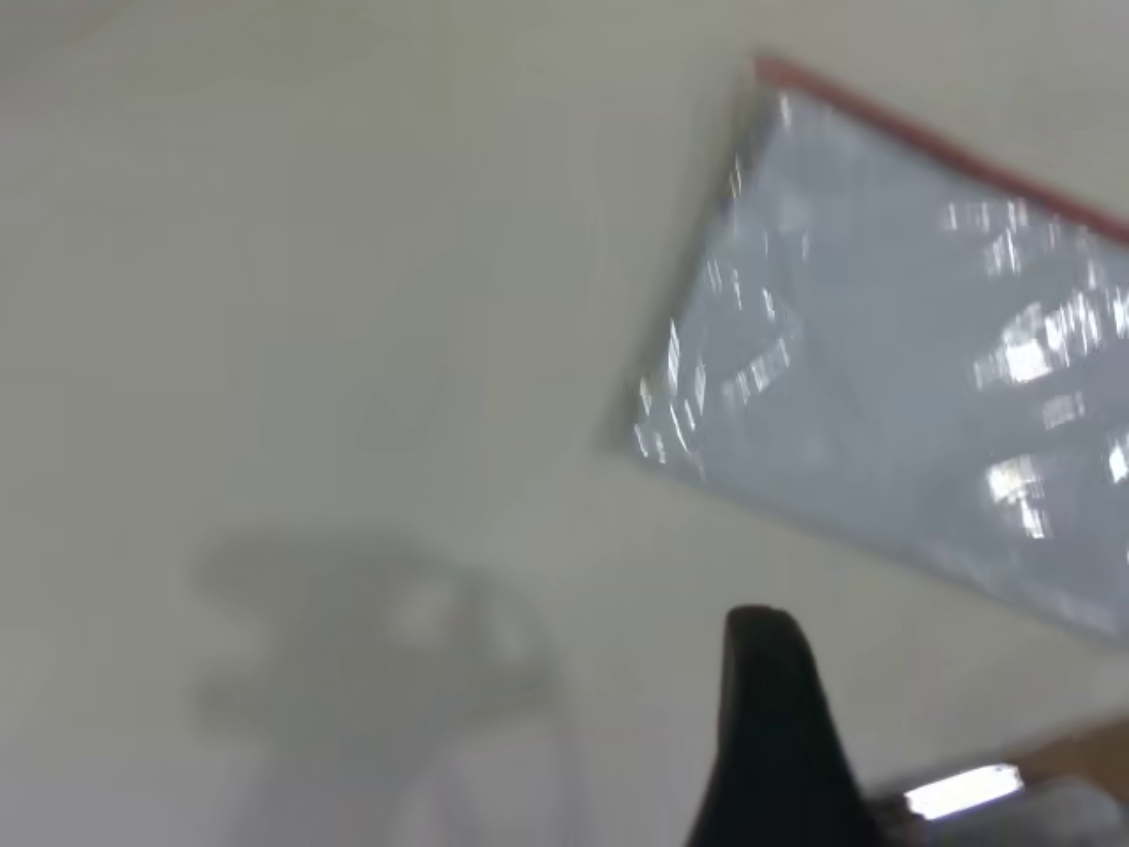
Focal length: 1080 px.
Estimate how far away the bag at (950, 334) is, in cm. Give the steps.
Actual size ≈ 22.2 cm
Edge pixels: (863, 544), (1016, 176)
Size in the image = sqrt((1016 - 863)^2 + (544 - 176)^2) = 399 px
Depth = focal length * actual size / size in the image = 1080 * 22.2 / 399 = 60.1 cm
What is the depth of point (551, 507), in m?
0.56
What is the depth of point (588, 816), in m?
0.55
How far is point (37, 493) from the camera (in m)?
0.52
